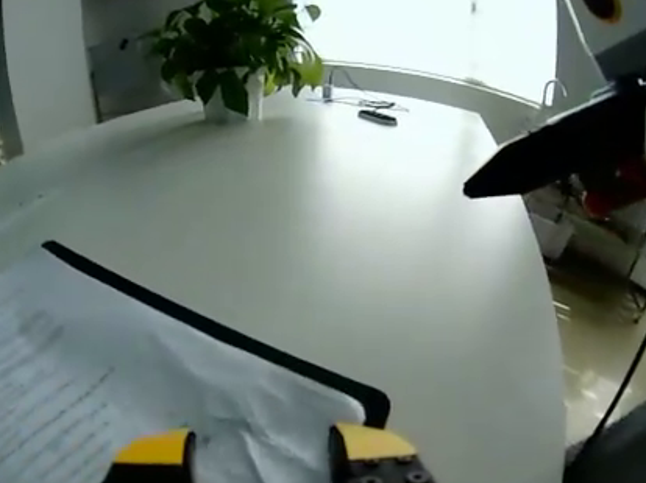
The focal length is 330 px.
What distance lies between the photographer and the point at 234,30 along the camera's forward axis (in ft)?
1.766

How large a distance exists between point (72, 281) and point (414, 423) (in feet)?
0.759

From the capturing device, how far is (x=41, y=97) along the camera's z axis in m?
1.655

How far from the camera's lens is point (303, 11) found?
612 mm

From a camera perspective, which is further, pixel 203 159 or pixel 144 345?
pixel 203 159

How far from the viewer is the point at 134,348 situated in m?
0.138

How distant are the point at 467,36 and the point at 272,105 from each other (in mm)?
1634

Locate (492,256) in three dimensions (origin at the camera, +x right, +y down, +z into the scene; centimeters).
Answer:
(14.8, 0.8, 25.8)

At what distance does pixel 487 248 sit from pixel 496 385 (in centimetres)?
15.0

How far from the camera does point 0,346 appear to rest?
0.380ft

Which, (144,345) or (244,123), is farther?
(244,123)

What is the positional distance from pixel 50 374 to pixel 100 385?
0.034 metres

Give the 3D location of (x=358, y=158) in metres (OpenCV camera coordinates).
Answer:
(0.052, -0.118, 0.456)

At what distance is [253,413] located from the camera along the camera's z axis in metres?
0.115

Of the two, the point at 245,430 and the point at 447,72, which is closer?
the point at 245,430

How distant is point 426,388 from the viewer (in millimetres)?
145

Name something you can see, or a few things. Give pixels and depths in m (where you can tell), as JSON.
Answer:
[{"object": "potted plant", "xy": [233, 49]}, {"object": "printed page", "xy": [70, 377], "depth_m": 0.114}]

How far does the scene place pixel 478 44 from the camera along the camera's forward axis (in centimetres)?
167.0
